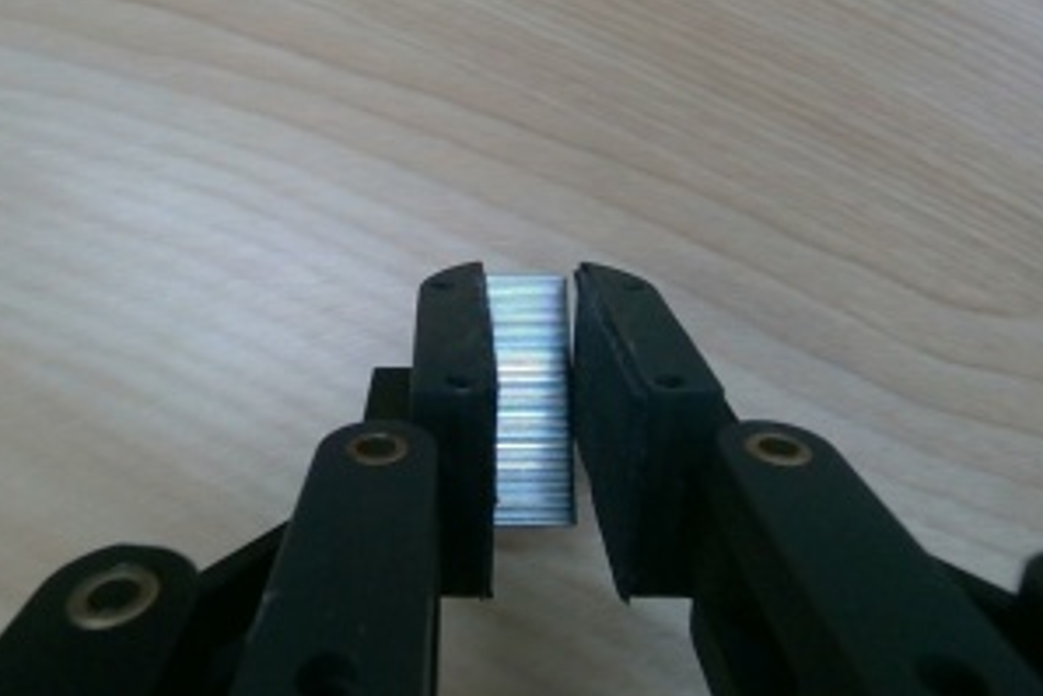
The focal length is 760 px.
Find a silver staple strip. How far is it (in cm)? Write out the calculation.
Pixel: (530, 400)
Opposite edges: (527, 276), (534, 525)
Size in the image = sqrt((534 - 527)^2 + (525 - 276)^2) = 249 px
Physical size ≈ 3.4 cm
Depth = focal length * physical size / size in the image = 760 * 3.4 / 249 = 10.4 cm
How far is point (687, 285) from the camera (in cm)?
13.0
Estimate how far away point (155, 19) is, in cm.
15.2
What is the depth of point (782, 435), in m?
0.071
